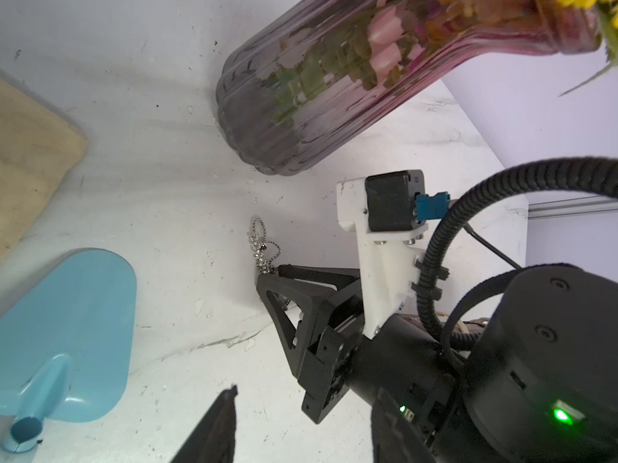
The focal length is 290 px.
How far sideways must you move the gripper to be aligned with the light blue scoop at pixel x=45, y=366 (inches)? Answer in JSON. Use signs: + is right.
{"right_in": -5.3}
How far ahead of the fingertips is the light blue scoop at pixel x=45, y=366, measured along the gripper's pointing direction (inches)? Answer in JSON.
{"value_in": 1.7}
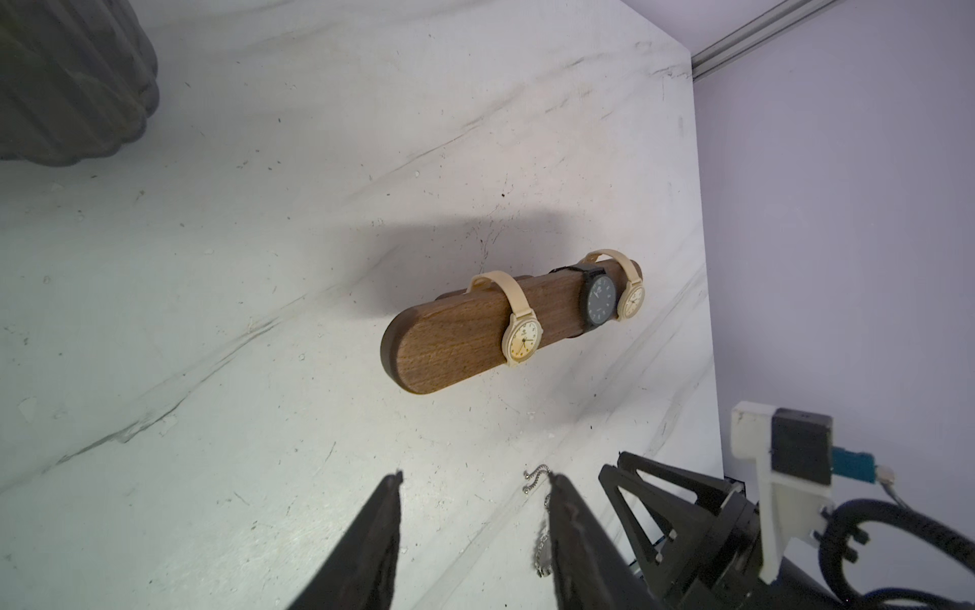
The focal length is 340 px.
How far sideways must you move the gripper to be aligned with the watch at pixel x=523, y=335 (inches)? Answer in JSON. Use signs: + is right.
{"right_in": 1.2}
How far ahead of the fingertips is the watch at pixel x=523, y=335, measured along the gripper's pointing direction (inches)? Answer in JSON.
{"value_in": 5.4}
